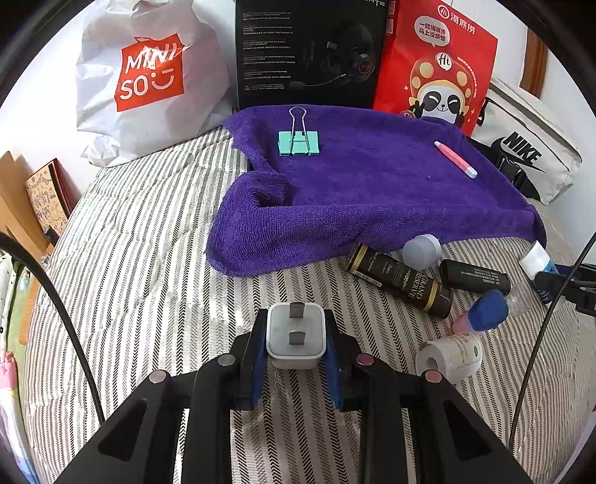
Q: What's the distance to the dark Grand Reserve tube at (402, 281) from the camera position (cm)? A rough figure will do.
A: 13 cm
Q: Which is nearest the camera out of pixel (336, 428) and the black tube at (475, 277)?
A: pixel (336, 428)
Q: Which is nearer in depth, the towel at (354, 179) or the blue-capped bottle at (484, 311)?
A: the blue-capped bottle
